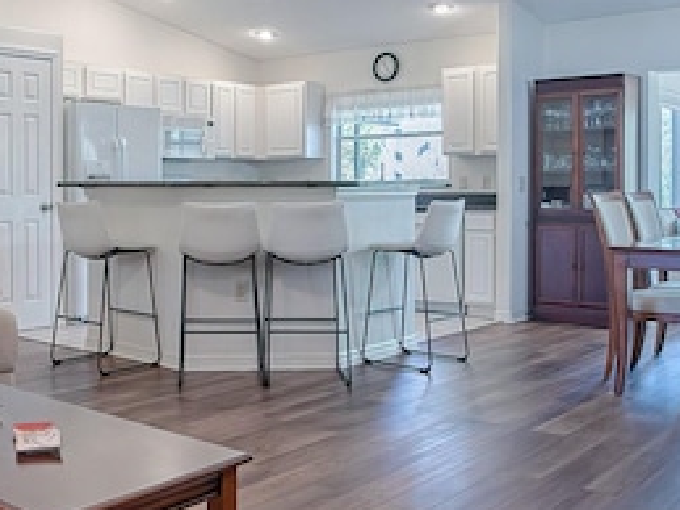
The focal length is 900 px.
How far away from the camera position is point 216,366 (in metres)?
5.12

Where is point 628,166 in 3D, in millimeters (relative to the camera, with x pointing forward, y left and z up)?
(7142, -2109, 671)

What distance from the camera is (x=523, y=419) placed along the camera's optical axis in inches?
169

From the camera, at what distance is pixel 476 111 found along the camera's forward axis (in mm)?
7415

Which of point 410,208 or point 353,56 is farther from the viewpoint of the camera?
point 353,56

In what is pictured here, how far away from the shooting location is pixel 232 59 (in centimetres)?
854

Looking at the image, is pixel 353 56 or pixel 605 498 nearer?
pixel 605 498

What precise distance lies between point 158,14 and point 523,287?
3747 mm

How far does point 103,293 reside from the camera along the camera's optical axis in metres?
5.42

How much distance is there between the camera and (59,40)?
6356mm

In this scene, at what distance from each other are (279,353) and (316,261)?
0.70m

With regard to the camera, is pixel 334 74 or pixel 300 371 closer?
pixel 300 371

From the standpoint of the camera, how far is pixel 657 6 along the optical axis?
22.9ft

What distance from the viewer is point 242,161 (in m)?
8.61

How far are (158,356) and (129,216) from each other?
0.86m

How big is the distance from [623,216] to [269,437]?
259 cm

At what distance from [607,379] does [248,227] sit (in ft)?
6.82

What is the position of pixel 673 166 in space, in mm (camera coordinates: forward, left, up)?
(8790, -2980, 822)

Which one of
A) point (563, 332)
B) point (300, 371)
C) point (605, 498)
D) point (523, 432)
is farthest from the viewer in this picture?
point (563, 332)

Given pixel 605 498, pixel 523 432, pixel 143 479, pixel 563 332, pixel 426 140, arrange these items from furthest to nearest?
pixel 426 140 → pixel 563 332 → pixel 523 432 → pixel 605 498 → pixel 143 479

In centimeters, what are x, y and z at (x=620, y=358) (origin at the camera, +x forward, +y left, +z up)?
(493, -140, -52)

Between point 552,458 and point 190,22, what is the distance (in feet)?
17.6

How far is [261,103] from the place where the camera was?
8.56 m
